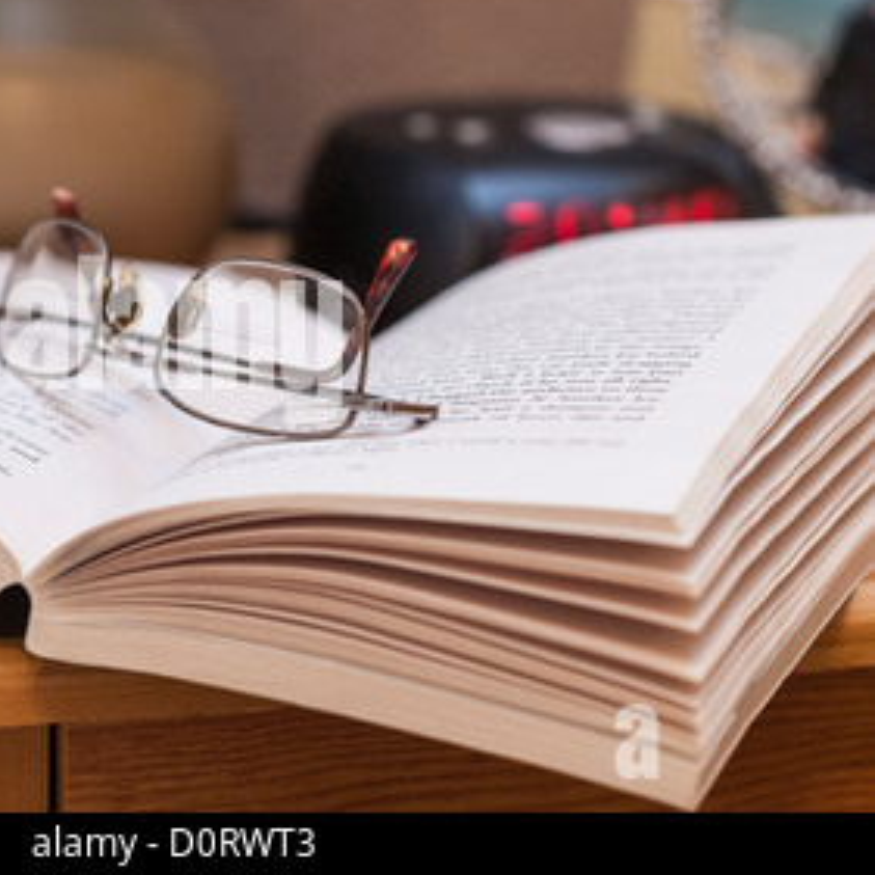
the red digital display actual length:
0.082 metres
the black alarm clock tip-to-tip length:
0.166 metres
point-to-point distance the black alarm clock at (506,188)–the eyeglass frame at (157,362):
0.248 metres
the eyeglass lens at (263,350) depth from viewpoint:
0.701 metres
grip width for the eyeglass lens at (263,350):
0.055 metres
